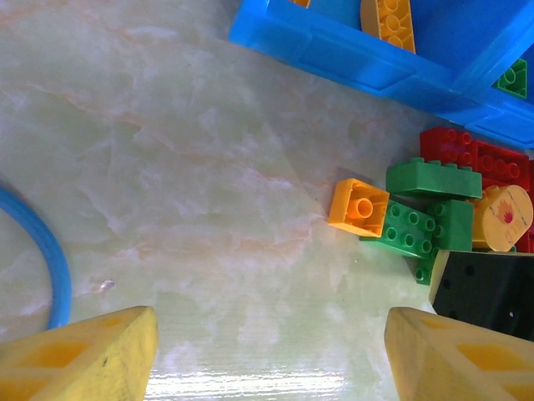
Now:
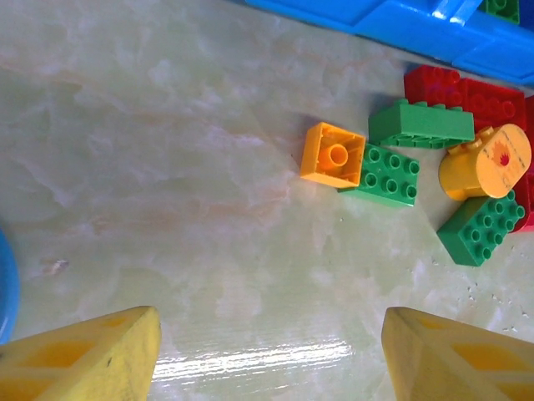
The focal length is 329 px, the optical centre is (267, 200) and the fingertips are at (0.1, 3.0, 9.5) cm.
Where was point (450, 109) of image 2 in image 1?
[462, 168]
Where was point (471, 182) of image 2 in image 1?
[476, 235]
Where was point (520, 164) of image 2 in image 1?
[522, 223]
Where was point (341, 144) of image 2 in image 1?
[368, 199]
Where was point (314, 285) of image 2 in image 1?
[327, 320]
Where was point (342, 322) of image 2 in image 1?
[351, 357]
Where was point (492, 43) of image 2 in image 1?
[501, 114]
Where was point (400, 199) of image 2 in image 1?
[415, 252]
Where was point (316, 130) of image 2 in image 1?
[347, 184]
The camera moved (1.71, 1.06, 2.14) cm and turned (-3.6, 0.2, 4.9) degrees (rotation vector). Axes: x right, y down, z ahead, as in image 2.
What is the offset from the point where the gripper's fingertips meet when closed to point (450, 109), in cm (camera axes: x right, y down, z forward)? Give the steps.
Same point in image 1: (462, 168)
Lens distortion: small, but the parallax is too slight for a reliable depth
Depth by eye ~ 22.6 cm
Right of the camera ~ 12.8 cm
Down from the camera ~ -6.3 cm
From the fingertips = (right, down, depth) - fingertips = (12.8, -6.3, 22.6) - (0.1, 3.0, 9.5) = (12.7, -9.3, 13.1) cm
Between the fingers? no
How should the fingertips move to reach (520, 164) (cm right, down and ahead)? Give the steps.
Same point in image 1: (522, 223)
Lens distortion: small
Corrected for the turn = (522, 223) rotated by (3.6, -0.2, -4.9) degrees = (520, 181)
Parallax in y = 181 - 164 = 17 px
Pixels from centre = 181 - 200 = -19 px
Depth = (focal length * move down - pixels from centre * move ahead) / parallax = (329 * 1.06 - (-19) * 2.14) / 17 = (348.74 - (-40.66)) / 17 = 389.4 / 17 = 22.9 cm
Right of the camera ~ 17.9 cm
Down from the camera ~ -2.5 cm
From the fingertips = (right, down, depth) - fingertips = (17.9, -2.5, 22.9) - (0.1, 3.0, 9.5) = (17.8, -5.5, 13.4) cm
Between the fingers? no
